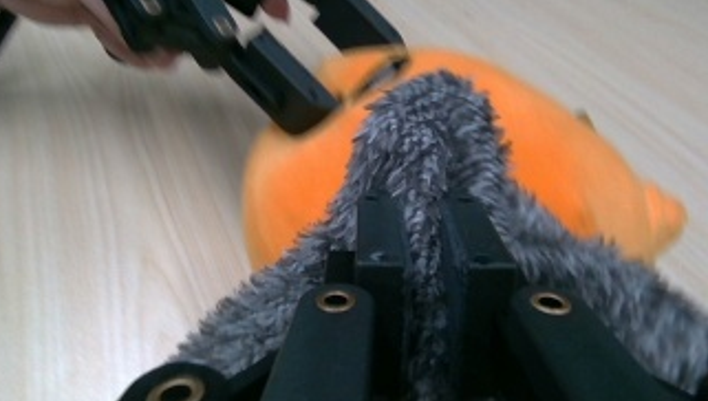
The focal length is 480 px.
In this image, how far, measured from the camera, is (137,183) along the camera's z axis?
9.59 inches

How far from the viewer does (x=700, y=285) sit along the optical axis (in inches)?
8.36

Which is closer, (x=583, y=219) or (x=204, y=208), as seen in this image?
(x=583, y=219)

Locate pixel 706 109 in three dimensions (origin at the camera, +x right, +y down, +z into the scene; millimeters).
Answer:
(232, -60, 306)

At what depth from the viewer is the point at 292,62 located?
159 millimetres

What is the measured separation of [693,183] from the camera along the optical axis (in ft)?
0.844

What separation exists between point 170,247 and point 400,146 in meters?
0.151

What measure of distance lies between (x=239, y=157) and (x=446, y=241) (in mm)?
195

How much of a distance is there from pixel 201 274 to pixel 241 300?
129 millimetres

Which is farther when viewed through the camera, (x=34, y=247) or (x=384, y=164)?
(x=34, y=247)

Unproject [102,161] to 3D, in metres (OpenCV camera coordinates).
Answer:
(-0.132, -0.020, 0.253)

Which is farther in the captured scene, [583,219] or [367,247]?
[583,219]

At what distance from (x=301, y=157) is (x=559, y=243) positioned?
74 mm

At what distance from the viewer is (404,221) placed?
0.092 metres

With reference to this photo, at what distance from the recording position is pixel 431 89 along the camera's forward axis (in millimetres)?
114

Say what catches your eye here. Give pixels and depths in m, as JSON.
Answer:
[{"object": "toy", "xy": [561, 168], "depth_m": 0.125}]

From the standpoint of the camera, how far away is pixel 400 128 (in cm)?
10.5

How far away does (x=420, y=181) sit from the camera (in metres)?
0.096
